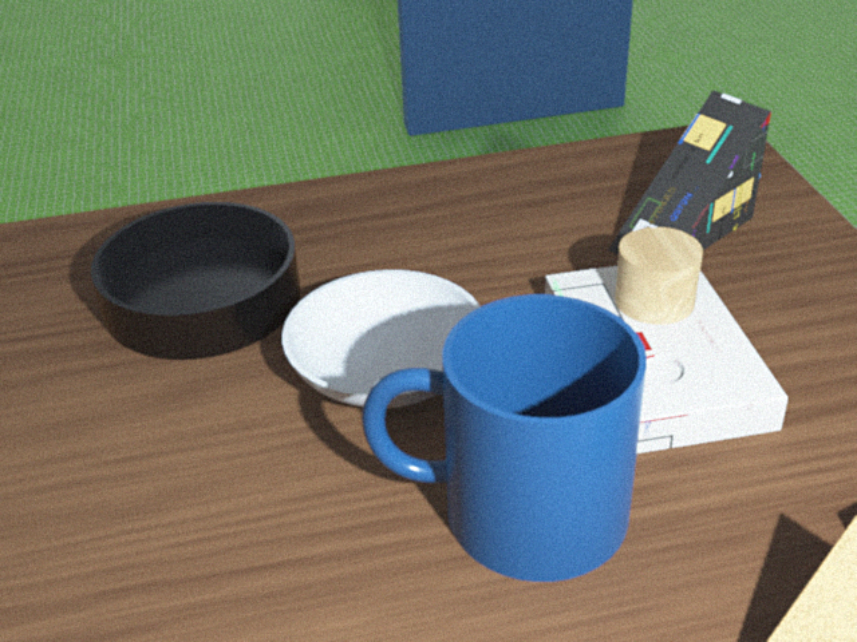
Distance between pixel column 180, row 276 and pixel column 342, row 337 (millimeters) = 119
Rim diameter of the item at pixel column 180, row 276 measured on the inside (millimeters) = 110
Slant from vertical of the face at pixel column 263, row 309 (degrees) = 0
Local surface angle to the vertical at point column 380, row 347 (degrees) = 90
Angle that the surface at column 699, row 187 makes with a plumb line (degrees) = 51
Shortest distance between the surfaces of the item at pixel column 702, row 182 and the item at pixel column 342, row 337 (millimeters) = 121
